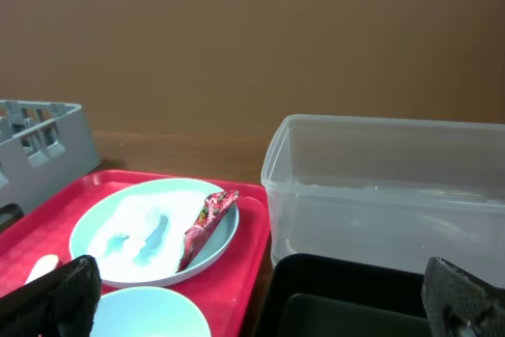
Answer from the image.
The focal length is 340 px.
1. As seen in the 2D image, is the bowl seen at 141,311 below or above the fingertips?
below
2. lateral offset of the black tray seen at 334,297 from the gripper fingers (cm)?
6.6 cm right
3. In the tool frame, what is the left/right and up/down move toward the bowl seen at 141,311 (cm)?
9.4 cm left / 15.3 cm down
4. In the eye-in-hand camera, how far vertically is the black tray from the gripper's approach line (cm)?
17.8 cm down
